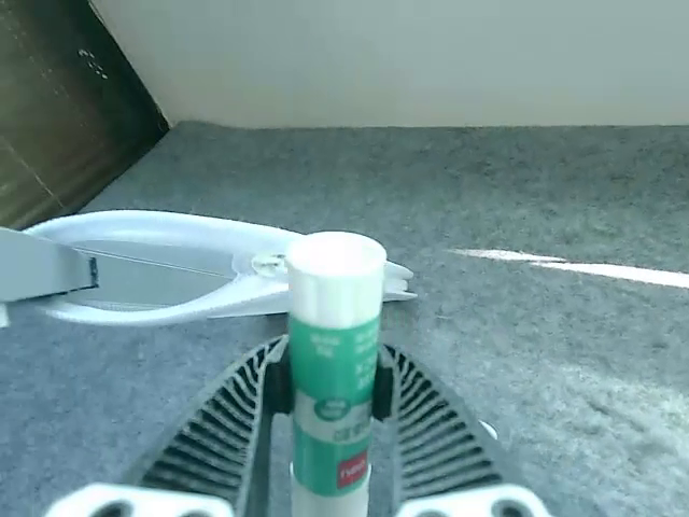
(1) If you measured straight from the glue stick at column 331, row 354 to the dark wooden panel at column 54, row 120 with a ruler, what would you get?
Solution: approx. 649 mm
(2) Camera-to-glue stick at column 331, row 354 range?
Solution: approx. 110 mm
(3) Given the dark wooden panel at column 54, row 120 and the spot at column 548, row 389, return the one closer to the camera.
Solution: the spot at column 548, row 389
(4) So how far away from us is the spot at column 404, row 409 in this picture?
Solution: approx. 101 mm
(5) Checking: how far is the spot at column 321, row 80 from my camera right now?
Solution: approx. 511 mm
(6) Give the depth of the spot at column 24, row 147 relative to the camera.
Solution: approx. 586 mm
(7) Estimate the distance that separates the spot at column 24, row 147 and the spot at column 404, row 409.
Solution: approx. 658 mm
